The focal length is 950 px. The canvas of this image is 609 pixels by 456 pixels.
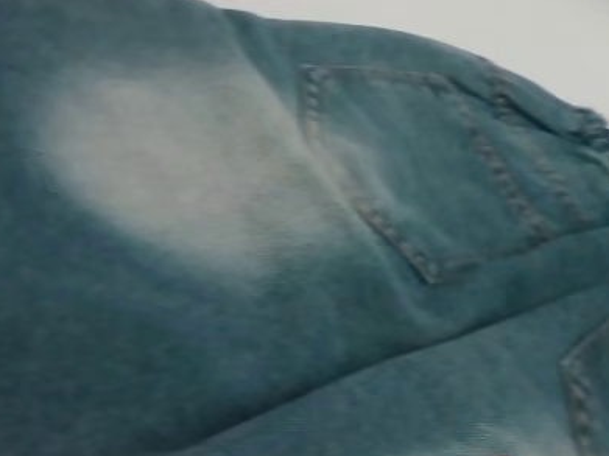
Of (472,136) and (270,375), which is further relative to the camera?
(472,136)

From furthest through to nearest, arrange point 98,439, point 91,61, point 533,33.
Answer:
1. point 533,33
2. point 91,61
3. point 98,439

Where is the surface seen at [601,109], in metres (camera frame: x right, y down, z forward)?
(0.189, -0.075, 0.614)

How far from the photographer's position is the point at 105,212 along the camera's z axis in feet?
0.924

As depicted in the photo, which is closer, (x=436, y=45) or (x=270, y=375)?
(x=270, y=375)

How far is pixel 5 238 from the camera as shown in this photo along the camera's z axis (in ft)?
0.831

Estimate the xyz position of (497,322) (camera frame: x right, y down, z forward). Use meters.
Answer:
(0.075, 0.037, 0.369)

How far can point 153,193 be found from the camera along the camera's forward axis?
0.299 m

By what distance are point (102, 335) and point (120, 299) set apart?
1.5 centimetres

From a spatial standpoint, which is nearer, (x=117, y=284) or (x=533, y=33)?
(x=117, y=284)

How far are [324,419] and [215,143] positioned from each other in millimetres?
113

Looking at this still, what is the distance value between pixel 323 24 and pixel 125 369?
0.795ft

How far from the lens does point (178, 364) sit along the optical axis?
0.261m

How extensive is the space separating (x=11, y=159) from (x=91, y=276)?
0.136 ft

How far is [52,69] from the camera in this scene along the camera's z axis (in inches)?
11.95

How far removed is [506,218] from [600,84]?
0.250 m

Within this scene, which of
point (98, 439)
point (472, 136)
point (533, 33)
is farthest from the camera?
point (533, 33)

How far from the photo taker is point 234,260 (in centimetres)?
30.2

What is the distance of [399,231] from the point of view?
37.5cm

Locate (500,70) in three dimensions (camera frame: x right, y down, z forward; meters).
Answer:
(0.106, -0.085, 0.522)

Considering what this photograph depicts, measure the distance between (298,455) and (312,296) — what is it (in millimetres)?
72

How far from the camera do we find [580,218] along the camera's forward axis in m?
0.479

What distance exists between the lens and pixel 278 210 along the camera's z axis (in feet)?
1.088
